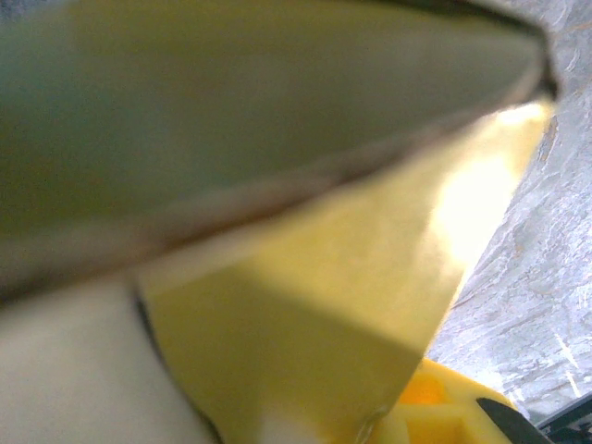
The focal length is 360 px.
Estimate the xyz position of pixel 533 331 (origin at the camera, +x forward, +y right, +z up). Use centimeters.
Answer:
(28.4, 18.7, -8.7)

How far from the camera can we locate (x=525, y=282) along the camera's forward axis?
0.798 ft

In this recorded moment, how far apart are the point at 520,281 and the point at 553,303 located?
0.134 feet

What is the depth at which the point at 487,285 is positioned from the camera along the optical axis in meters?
0.25

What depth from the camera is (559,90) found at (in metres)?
0.15

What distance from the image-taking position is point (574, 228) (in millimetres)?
207

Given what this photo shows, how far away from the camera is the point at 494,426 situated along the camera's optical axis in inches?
2.15

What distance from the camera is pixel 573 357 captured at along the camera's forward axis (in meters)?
0.31

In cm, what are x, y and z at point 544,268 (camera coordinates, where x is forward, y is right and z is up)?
(23.3, 16.1, -3.0)

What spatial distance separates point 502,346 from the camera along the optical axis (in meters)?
0.30

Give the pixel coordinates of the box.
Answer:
[305,277]

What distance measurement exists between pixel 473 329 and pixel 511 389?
0.438ft

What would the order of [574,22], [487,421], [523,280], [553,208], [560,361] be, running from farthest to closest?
[560,361] > [523,280] > [553,208] > [574,22] > [487,421]

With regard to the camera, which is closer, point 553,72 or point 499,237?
point 553,72

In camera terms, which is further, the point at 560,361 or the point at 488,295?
the point at 560,361

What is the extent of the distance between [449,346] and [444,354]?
0.01 meters

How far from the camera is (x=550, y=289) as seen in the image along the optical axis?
246 millimetres
